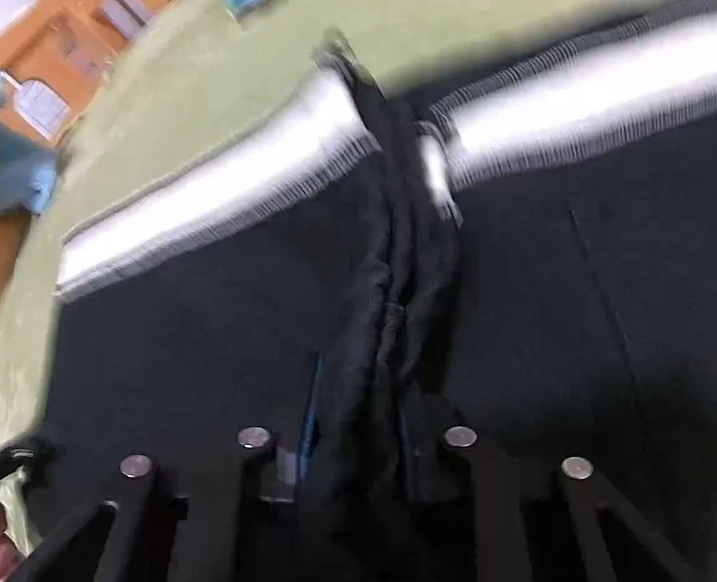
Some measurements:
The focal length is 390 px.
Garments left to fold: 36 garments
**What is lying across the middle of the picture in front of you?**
It is a piece of black fabric with white bands along its edge.

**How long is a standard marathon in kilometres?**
About 42.2 kilometres

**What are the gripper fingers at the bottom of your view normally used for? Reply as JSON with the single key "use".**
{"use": "grasping and holding objects"}

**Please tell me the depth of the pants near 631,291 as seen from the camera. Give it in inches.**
Approximately 4.0 inches.

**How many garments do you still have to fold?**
36 garments

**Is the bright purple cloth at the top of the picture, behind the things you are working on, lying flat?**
That cloth is pale green, not purple.

